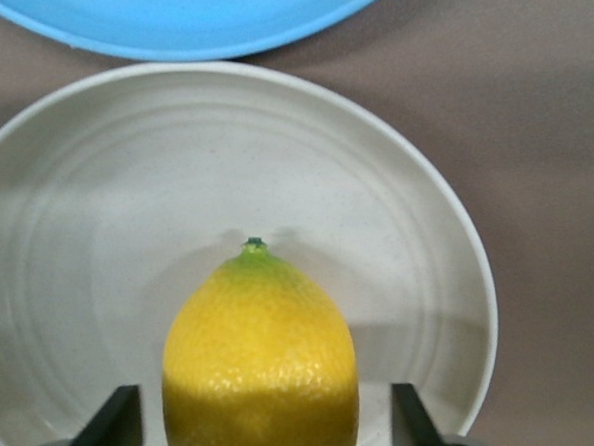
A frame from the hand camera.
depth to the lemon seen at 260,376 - 13 cm.
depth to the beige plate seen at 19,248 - 17 cm.
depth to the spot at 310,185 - 15 cm.
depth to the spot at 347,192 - 15 cm.
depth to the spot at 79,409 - 19 cm.
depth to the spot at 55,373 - 19 cm.
